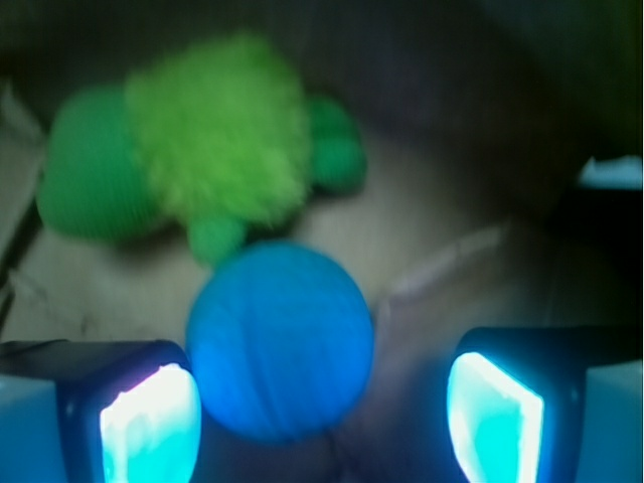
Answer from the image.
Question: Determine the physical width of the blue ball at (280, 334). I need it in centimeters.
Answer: Somewhere near 3.5 centimeters.

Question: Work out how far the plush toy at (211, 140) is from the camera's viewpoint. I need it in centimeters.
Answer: About 6.3 centimeters from the camera.

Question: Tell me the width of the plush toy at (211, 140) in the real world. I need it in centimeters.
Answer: It's about 4.4 centimeters across.

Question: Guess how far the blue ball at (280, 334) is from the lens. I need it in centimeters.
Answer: 5.8 centimeters, roughly.

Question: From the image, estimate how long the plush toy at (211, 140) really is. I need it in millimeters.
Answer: Around 73 millimeters, longest side.

